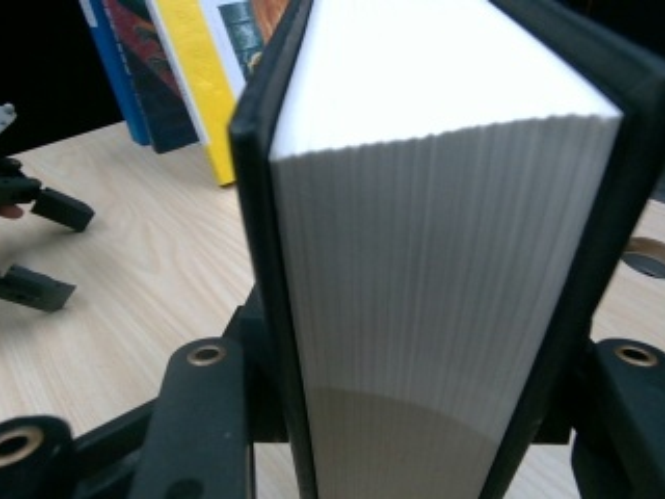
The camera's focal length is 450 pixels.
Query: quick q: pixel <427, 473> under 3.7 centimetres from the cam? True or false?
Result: false
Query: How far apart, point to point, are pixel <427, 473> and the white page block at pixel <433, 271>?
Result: 4.9 centimetres
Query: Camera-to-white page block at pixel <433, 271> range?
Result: 5.6 centimetres
